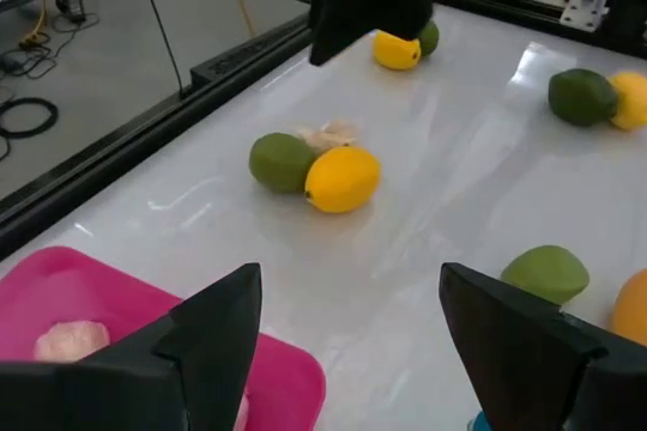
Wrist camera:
From the camera's view, which side of the dark green oval toy fruit at (581, 91) faces away from the yellow fruit at (344, 172), right or left, so a sideways reach there won't hit the yellow fruit at (344, 172)?
Answer:
right
In the horizontal range covered by the dark green oval toy fruit at (581, 91) and the yellow fruit at (344, 172), is the yellow fruit at (344, 172) at the left or right end?
Answer:
left
